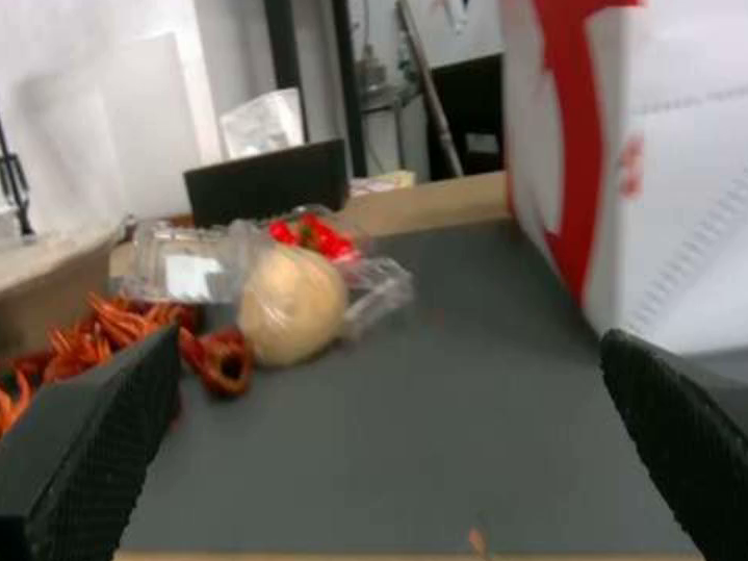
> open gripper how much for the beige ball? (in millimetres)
That'd be about 68 millimetres.
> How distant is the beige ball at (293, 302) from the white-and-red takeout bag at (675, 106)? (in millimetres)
221 millimetres or so.
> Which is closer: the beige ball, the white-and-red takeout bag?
The white-and-red takeout bag is nearer.
